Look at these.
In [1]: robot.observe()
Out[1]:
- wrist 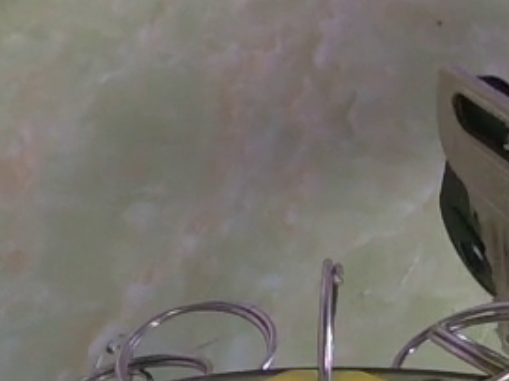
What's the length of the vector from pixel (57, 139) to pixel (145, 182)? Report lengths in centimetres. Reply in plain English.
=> Looks like 5.3cm.
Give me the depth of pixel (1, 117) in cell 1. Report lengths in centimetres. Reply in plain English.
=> That's 36.9cm.
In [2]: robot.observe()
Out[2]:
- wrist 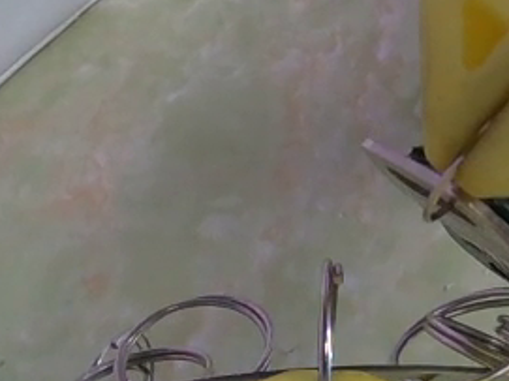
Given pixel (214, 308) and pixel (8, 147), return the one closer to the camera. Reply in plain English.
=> pixel (214, 308)
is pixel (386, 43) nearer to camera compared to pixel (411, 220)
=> No.
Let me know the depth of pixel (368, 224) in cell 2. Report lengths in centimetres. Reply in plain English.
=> Roughly 30.9cm.
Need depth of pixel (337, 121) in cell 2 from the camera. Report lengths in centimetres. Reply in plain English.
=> Around 34.6cm.
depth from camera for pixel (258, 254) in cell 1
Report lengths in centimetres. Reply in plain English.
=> Maybe 31.2cm.
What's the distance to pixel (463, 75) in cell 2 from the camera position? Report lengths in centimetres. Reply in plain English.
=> Roughly 6.6cm from the viewpoint.
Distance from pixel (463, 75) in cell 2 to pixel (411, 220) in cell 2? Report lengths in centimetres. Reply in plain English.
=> Roughly 24.4cm in a straight line.
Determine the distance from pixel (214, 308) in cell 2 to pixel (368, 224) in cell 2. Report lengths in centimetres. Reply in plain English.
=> 7.2cm
